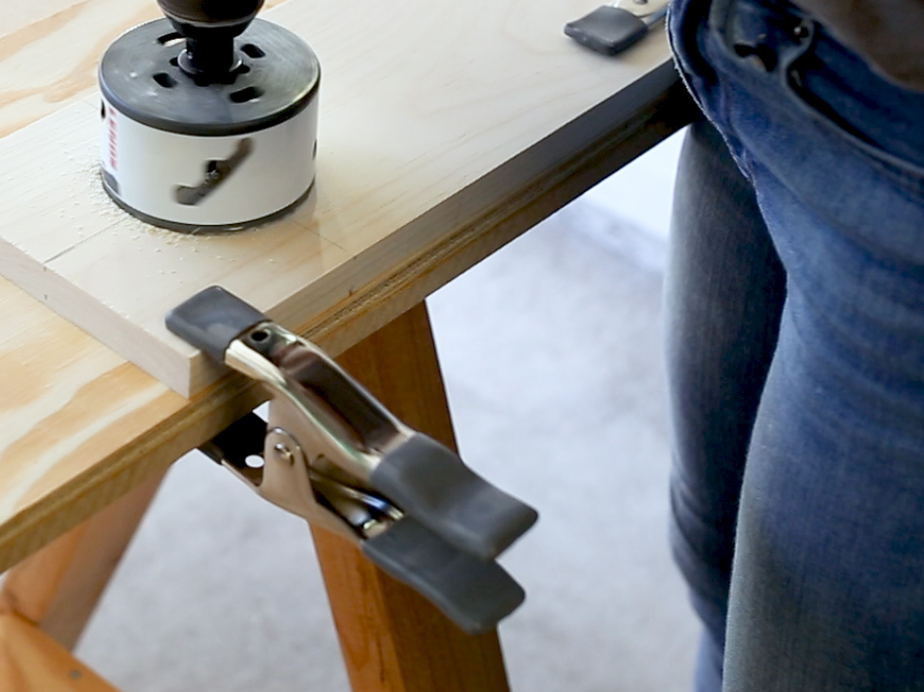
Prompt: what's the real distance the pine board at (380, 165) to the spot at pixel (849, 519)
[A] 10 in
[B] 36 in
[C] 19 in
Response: A

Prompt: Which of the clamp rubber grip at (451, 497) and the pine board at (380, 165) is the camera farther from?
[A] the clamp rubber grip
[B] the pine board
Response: B

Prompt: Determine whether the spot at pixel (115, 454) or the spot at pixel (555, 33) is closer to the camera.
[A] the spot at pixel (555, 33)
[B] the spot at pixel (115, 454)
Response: B

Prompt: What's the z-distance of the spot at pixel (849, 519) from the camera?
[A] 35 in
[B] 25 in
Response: A

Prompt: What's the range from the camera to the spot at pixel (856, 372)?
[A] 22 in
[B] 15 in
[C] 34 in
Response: C

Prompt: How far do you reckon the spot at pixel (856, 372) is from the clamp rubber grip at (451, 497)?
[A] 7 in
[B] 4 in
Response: A

